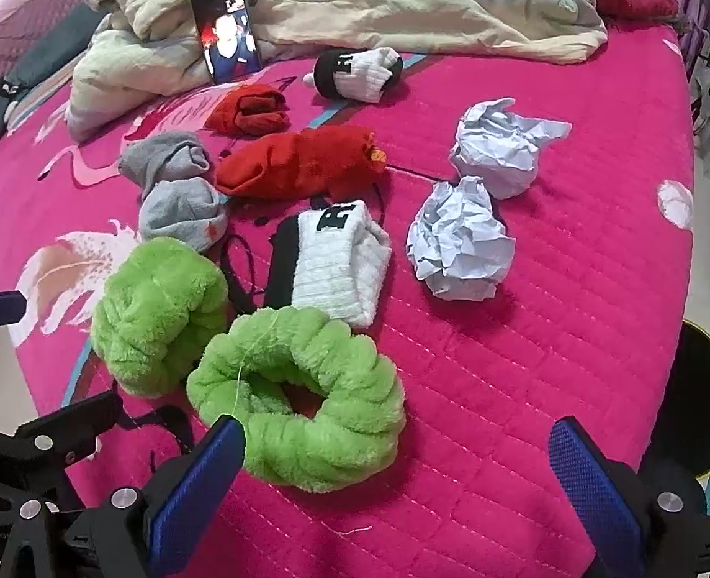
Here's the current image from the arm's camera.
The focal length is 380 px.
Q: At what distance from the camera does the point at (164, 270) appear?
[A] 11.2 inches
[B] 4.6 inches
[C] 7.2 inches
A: [C] 7.2 inches
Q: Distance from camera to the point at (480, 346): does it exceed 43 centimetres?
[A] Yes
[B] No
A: [B] No
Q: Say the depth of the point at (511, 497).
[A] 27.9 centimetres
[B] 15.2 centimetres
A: [B] 15.2 centimetres
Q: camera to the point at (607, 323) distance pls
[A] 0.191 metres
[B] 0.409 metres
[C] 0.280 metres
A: [A] 0.191 metres
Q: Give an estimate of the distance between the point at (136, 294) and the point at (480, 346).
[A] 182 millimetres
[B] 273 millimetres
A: [A] 182 millimetres
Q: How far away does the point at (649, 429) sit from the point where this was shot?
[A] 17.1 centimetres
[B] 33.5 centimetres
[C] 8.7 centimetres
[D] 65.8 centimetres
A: [A] 17.1 centimetres
